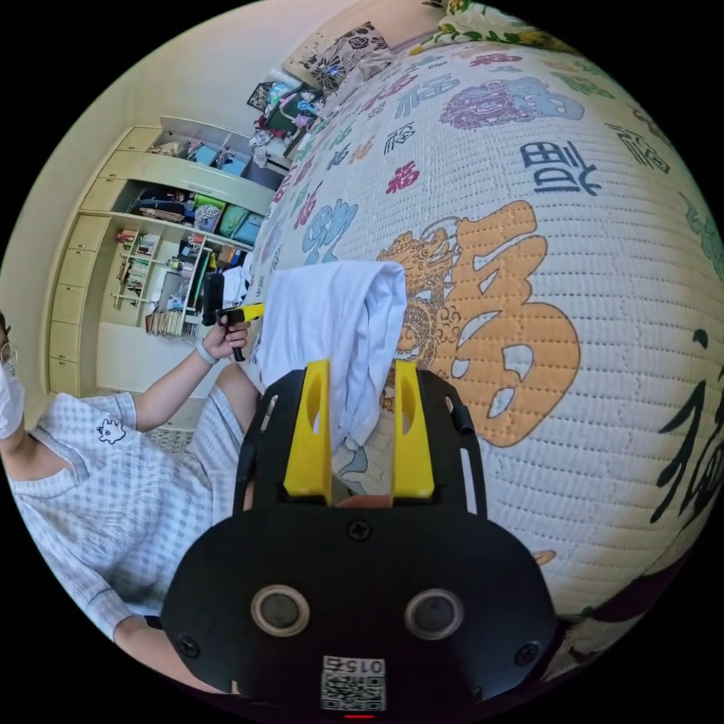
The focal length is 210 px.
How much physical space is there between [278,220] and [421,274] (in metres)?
0.758

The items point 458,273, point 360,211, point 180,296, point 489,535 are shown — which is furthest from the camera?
point 180,296

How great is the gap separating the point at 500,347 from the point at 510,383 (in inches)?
1.00

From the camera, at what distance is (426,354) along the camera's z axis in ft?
0.548

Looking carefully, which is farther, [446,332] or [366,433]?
[366,433]

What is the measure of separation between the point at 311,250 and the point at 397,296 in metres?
0.257

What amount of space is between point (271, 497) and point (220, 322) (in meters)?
0.452

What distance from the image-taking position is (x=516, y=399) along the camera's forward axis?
0.115 m

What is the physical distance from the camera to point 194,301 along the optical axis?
2180 mm

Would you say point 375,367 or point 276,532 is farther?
point 375,367

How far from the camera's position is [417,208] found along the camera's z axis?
0.610 feet

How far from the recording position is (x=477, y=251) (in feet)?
0.458

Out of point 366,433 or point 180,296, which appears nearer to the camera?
point 366,433

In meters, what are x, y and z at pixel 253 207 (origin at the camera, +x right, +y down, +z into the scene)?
(-1.406, -2.041, 2.019)

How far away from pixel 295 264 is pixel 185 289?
2882 millimetres

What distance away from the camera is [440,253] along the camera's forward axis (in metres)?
0.164

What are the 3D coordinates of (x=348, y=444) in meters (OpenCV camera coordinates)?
(-0.015, 0.083, 0.218)

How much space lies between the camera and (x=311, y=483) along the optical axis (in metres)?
0.061

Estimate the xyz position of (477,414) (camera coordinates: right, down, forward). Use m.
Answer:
(0.080, 0.033, 0.132)

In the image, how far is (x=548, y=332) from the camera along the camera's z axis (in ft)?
0.337

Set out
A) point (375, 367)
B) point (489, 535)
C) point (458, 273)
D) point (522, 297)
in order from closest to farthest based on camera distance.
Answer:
point (489, 535)
point (522, 297)
point (458, 273)
point (375, 367)

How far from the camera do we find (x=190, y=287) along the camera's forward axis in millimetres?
2056

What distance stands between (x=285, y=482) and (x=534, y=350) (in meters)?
0.153
